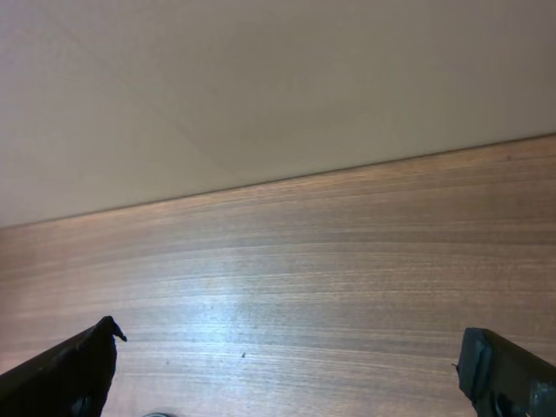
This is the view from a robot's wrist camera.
which farther the point at x=518, y=202 or the point at x=202, y=323 ... The point at x=202, y=323.
straight-line distance the point at x=381, y=70 to the point at x=455, y=174 ... 0.18 m.
the point at x=63, y=290 camera range ... 0.70 m.
real distance the point at x=206, y=283 to the point at x=63, y=290 ... 0.33 m.
proximity winner the point at x=13, y=341 vs the point at x=455, y=174 ... The point at x=455, y=174.
